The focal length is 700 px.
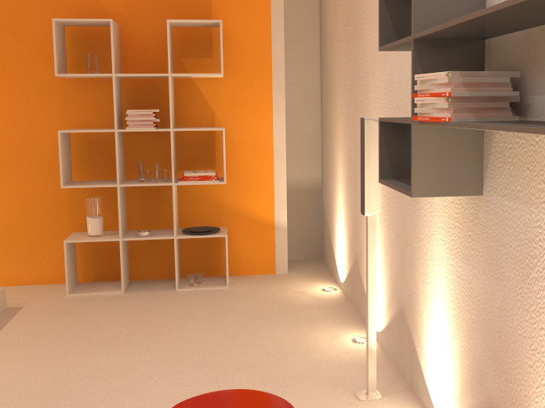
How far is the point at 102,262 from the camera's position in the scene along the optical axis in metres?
5.62

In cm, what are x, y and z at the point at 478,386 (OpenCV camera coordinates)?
(73, 65, 245)

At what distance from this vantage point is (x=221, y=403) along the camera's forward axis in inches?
86.5

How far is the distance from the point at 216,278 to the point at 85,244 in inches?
41.6

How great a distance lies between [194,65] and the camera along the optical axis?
5465mm

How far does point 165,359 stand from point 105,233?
1815 millimetres

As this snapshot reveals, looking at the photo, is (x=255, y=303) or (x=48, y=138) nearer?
(x=255, y=303)

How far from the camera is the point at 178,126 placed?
552 cm

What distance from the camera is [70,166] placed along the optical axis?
5.38m

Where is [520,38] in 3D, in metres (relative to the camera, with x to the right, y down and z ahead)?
(0.74, -0.49, 2.01)

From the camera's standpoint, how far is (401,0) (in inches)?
106

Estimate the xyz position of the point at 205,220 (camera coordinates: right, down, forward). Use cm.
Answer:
(-54, 13, 564)

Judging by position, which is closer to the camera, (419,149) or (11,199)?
(419,149)

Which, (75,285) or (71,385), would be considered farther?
(75,285)

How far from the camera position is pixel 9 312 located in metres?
4.86

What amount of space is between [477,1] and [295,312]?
9.34 ft

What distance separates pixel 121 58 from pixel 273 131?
130 centimetres

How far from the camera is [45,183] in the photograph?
5.50 metres

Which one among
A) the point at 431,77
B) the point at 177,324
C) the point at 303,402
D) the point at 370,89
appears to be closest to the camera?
the point at 431,77

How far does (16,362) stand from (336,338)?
1.78m

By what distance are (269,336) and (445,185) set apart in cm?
214

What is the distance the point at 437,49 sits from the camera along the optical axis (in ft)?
7.44

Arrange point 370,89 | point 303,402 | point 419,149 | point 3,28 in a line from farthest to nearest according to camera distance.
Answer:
point 3,28, point 370,89, point 303,402, point 419,149
